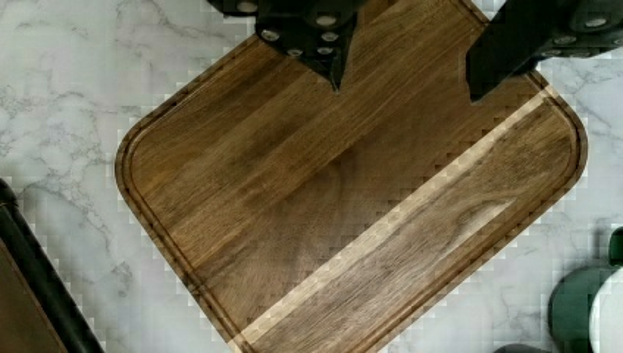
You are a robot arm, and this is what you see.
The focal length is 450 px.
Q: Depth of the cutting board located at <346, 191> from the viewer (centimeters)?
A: about 43.6 centimeters
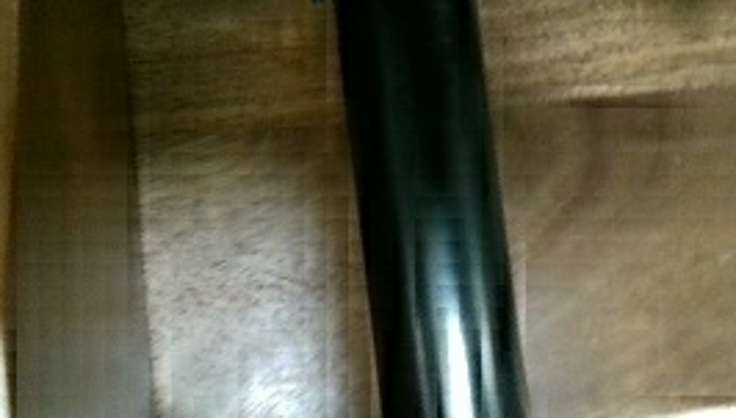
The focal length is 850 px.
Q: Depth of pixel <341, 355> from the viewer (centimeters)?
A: about 18.6 centimeters
